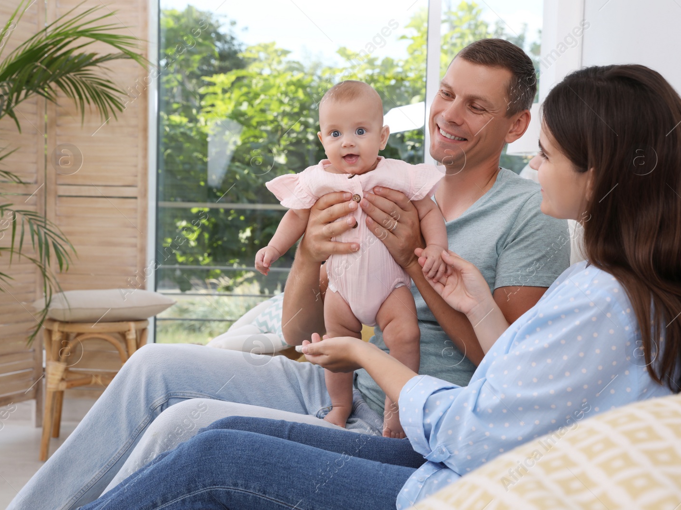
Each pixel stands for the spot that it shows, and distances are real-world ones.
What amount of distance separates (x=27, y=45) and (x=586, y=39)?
2806 millimetres

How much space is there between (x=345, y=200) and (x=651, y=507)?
0.90 meters

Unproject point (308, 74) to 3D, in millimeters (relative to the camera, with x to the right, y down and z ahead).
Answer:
(-188, -1078, 3468)

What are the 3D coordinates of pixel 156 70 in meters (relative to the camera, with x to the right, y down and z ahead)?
(-1.09, -1.10, 3.46)

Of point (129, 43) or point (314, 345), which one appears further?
point (129, 43)

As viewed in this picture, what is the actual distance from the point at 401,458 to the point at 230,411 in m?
0.37

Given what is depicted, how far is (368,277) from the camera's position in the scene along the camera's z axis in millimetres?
1318

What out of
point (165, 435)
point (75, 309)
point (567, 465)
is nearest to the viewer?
point (567, 465)

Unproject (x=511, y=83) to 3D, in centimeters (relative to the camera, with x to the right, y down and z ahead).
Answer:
(40, -40, 134)

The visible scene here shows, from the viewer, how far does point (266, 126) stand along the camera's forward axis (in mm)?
3517

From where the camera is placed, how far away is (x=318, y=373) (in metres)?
1.41

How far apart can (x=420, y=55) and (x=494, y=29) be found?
44 cm

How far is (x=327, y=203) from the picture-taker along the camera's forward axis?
52.8 inches

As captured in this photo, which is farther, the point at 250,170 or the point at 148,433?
the point at 250,170

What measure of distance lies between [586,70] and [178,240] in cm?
301

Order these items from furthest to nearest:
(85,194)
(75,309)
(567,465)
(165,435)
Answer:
(85,194), (75,309), (165,435), (567,465)

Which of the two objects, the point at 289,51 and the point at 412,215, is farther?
the point at 289,51

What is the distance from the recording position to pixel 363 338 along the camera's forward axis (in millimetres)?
2008

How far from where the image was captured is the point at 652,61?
1693mm

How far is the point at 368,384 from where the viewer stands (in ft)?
4.45

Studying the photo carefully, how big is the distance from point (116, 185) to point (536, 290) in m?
2.77

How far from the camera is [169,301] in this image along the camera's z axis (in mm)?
2912

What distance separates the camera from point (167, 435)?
1091 mm
